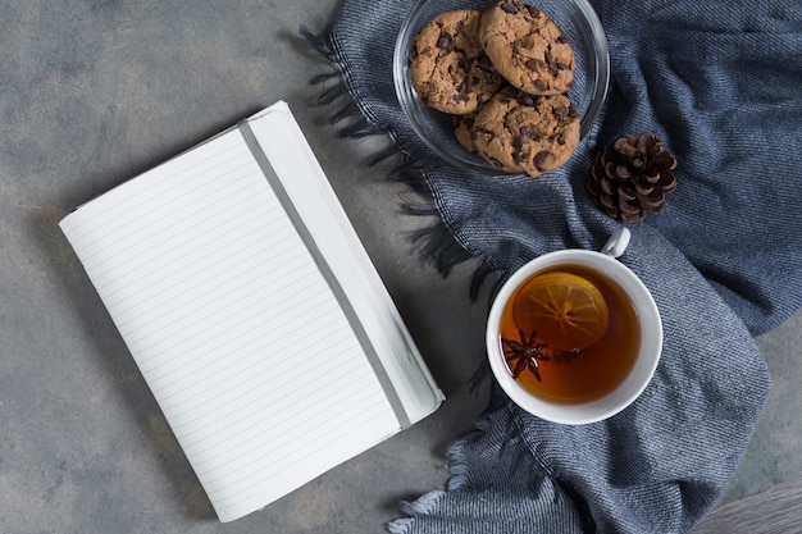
the open notebook at [253, 313] depth value = 28.2 inches
longest side of the elastic band on notebook at [324, 272] = 8.3 inches
the chocolate chip cookie at [527, 132] physical width = 2.3 inches
width of the elastic band on notebook at [324, 272] = 0.2 inches
grip width for the white ceramic cup = 3.8 inches
